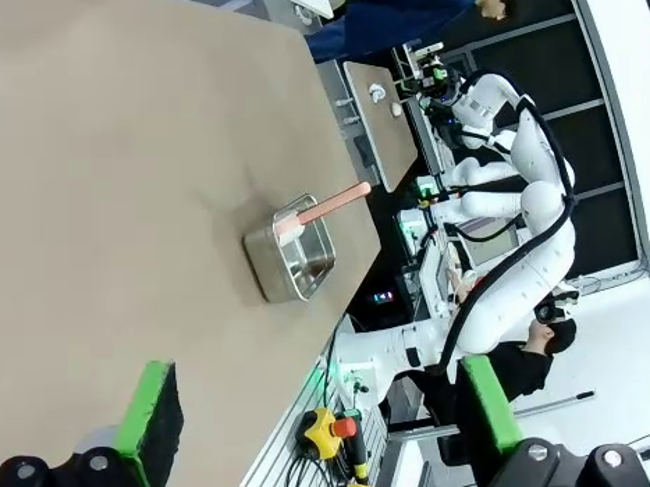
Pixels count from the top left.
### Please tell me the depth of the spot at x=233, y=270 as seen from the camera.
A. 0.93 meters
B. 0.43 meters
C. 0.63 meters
C

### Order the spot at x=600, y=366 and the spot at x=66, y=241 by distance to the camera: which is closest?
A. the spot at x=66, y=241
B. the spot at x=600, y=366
A

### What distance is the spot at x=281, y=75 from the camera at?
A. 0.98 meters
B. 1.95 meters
A

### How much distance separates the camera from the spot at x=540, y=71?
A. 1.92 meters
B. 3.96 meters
B

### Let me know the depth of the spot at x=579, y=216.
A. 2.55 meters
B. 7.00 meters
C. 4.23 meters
C

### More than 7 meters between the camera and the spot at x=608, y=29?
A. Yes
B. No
B

